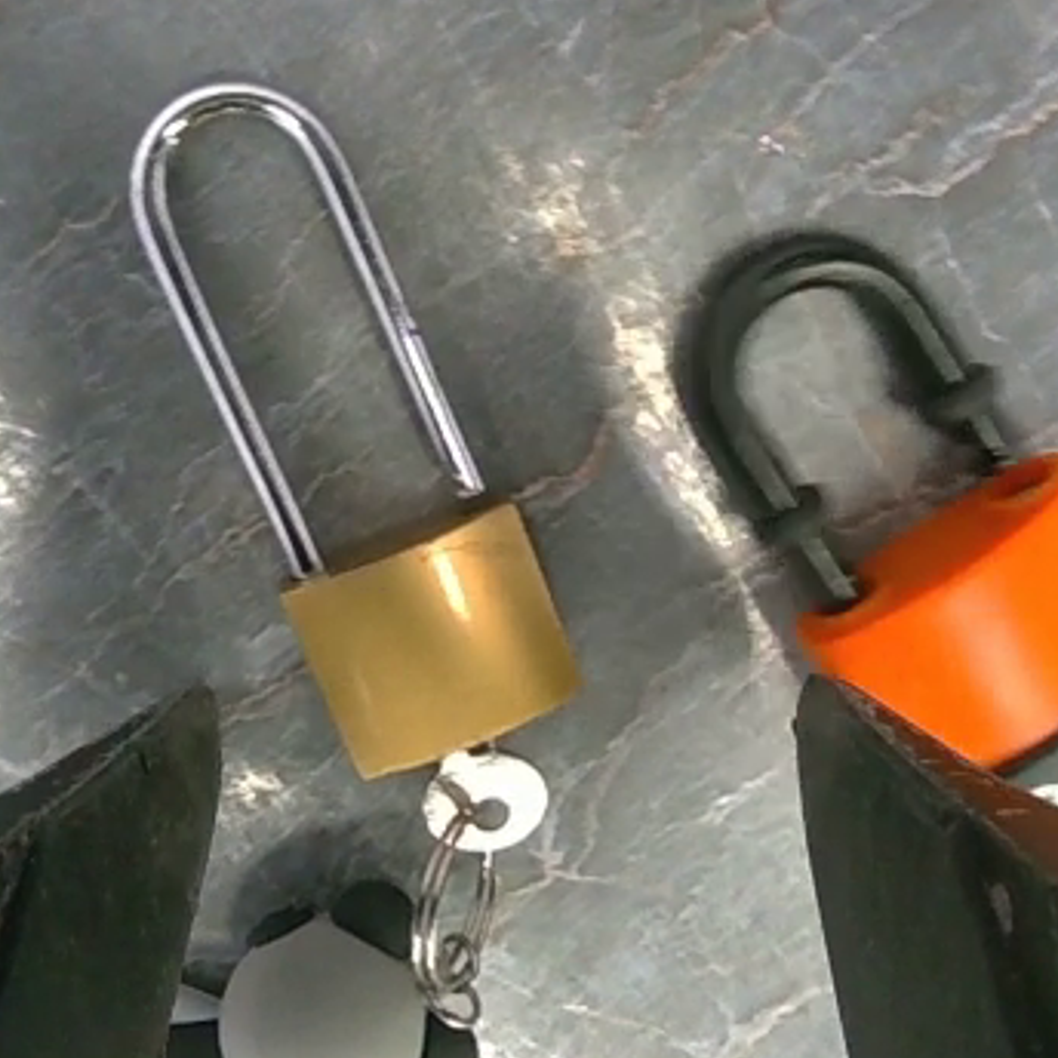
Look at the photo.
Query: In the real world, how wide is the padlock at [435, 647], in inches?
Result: Roughly 1.0in
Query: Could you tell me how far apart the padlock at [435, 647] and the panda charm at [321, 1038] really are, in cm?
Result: Roughly 5.0cm
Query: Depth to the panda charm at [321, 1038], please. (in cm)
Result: Roughly 14.7cm
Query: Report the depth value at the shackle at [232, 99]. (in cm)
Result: Roughly 12.9cm
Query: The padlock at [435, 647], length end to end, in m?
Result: Roughly 0.080m
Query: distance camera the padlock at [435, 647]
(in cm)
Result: Roughly 14.2cm
